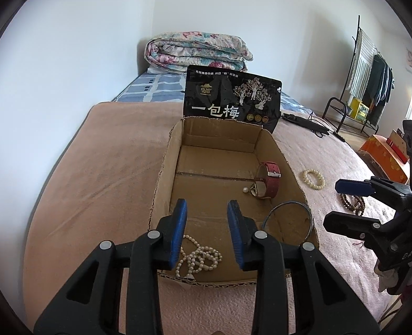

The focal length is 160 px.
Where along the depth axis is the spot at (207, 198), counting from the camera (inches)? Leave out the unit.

9.0

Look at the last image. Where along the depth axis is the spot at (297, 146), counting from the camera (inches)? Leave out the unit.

15.3

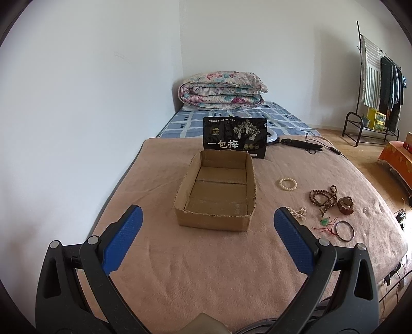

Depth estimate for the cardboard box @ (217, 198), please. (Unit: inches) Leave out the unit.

16.2

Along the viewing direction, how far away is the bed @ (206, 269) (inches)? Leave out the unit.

9.9

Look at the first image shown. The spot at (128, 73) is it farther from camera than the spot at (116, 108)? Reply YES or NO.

YES

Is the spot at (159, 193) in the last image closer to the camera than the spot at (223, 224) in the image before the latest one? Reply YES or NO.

NO

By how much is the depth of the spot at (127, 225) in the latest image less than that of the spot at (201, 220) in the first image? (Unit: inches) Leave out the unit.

4.4

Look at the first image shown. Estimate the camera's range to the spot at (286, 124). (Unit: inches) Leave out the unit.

19.3

